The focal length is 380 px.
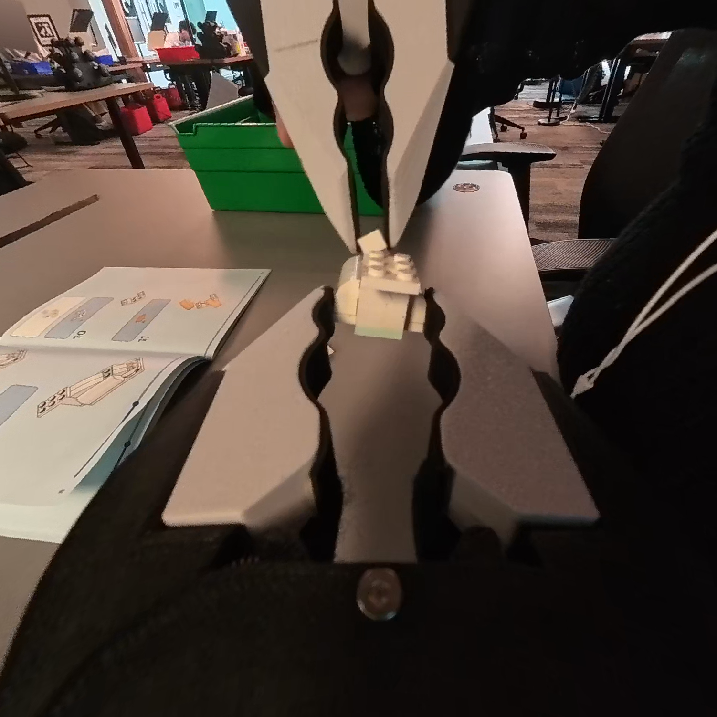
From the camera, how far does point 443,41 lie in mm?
120

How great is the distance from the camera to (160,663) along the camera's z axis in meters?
0.048

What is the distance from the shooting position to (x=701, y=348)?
0.421 ft

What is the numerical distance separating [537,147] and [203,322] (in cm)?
95.9

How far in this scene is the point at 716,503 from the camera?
0.106m

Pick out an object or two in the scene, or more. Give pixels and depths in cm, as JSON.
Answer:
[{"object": "white lego assembly", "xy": [380, 305], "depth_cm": 12.4}, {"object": "grey table", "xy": [174, 221], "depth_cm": 48.0}, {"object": "open instruction booklet", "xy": [75, 359], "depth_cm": 25.2}]

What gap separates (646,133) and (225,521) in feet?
3.208

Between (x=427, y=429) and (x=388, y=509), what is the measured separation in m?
0.051

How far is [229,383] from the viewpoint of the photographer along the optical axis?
93 millimetres

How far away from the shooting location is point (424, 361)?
26.0 cm

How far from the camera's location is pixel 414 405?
23.2 cm

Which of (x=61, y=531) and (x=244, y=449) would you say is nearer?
(x=244, y=449)

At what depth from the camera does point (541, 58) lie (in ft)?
0.790

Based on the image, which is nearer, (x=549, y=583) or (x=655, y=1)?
(x=549, y=583)

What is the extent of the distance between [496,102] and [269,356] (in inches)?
10.71

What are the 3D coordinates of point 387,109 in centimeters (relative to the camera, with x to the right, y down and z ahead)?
(1.0, -8.4, 12.3)

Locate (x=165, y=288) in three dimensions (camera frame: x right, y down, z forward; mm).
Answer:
(-171, -64, 353)

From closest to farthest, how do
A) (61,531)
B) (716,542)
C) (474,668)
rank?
1. (474,668)
2. (716,542)
3. (61,531)
